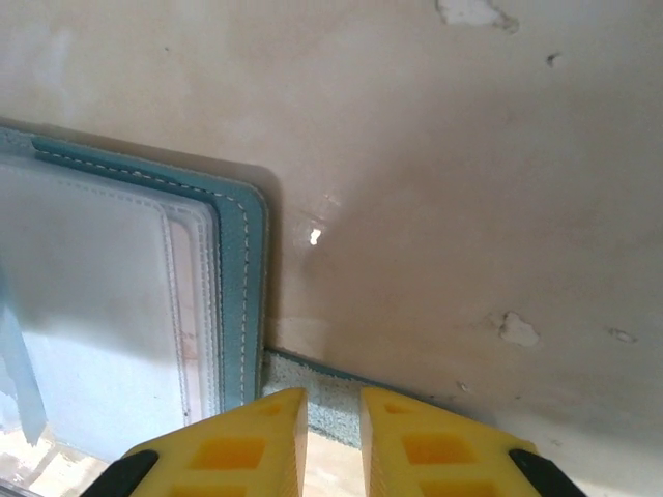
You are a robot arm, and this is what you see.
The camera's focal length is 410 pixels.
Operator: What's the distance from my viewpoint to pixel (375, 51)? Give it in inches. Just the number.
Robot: 2.5
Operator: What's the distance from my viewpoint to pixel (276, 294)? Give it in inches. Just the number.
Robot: 3.5
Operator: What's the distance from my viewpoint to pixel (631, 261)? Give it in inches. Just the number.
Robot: 2.5
